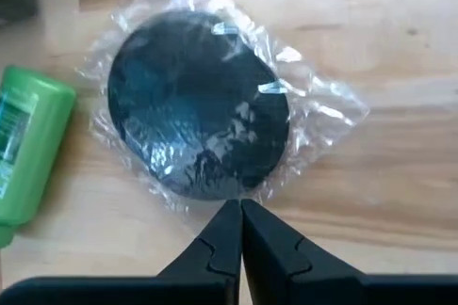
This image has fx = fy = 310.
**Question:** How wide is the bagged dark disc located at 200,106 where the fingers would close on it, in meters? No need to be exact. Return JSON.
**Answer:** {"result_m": 0.09}

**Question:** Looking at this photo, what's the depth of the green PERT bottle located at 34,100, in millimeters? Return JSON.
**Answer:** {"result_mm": 147}

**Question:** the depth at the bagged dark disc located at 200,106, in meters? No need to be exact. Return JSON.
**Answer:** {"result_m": 0.14}

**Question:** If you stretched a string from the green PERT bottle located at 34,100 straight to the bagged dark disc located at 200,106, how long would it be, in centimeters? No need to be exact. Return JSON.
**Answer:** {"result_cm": 8}

